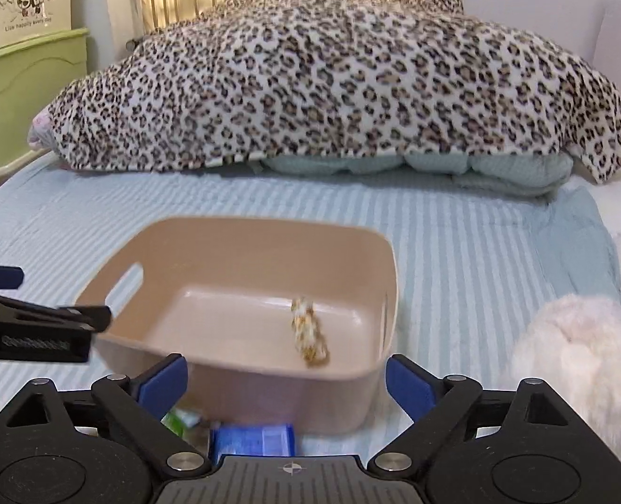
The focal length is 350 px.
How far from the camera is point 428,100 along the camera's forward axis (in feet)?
1.87

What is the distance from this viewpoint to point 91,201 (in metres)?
0.69

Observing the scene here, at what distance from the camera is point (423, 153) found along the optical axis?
0.67 m

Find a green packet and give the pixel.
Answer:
[177,423]

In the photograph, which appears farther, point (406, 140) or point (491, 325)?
point (406, 140)

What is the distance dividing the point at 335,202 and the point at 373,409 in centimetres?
40.8

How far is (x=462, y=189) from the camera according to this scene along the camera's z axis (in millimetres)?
692

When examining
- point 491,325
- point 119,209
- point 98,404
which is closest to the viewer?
point 98,404

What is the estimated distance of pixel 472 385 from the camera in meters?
0.09

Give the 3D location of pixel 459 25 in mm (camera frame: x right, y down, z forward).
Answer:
(294, -447, 540)

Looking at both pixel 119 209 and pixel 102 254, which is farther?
pixel 119 209

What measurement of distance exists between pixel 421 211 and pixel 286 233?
310 mm

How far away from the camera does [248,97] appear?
63.3 cm

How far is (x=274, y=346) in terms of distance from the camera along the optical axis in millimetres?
388

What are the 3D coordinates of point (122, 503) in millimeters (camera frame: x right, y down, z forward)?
(-29, 39, 39)

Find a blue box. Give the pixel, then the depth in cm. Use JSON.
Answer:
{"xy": [253, 439], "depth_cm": 25.7}

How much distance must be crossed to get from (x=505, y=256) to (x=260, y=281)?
37.8 centimetres

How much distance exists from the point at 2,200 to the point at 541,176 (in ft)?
4.61

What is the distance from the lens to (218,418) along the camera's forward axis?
0.957 ft
